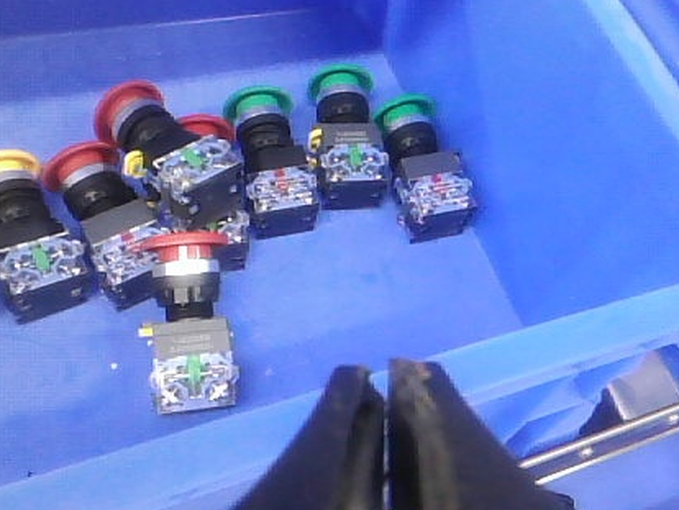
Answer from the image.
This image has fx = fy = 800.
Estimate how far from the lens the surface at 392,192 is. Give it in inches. 17.7
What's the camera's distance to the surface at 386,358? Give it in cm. 40.4
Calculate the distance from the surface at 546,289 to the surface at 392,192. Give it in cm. 10.5
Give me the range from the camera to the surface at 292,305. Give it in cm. 41.1
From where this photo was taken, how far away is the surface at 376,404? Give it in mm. 126
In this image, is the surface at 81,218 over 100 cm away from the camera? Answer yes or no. no
